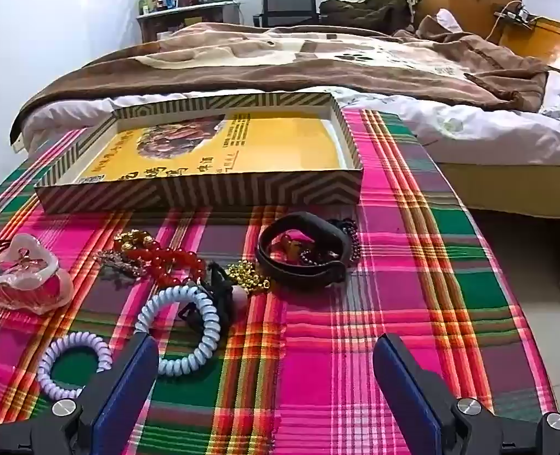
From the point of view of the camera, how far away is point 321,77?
0.835m

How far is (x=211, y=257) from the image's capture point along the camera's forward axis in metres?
0.246

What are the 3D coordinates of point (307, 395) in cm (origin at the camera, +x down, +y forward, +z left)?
(8.8, 16.1, -1.5)

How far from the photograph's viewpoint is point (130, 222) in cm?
28.4

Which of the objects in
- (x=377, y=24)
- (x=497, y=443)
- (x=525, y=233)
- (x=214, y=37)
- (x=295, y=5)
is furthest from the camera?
(x=295, y=5)

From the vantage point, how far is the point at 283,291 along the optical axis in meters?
0.218

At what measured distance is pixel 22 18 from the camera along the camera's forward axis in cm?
108.3

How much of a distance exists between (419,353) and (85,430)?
17.7 centimetres

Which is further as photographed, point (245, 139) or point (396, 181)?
point (245, 139)

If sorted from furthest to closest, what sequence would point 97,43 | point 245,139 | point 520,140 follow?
point 97,43 > point 520,140 > point 245,139

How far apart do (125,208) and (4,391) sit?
19.8cm

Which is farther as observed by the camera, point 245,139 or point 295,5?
point 295,5

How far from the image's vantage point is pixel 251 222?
27.7 centimetres

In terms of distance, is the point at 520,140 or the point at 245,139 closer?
the point at 245,139

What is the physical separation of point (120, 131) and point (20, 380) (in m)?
0.401

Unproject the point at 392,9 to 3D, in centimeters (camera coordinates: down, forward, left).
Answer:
(-166.4, 206.8, -86.9)

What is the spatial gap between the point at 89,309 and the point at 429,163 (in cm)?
36.8

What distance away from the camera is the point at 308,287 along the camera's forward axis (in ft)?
0.719

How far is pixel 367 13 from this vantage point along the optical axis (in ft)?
6.864

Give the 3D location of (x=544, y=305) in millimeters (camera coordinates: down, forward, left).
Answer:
(215, 766, -805)

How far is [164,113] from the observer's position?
464 mm

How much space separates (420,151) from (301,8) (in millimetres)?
2595

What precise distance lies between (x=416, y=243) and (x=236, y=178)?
155 millimetres
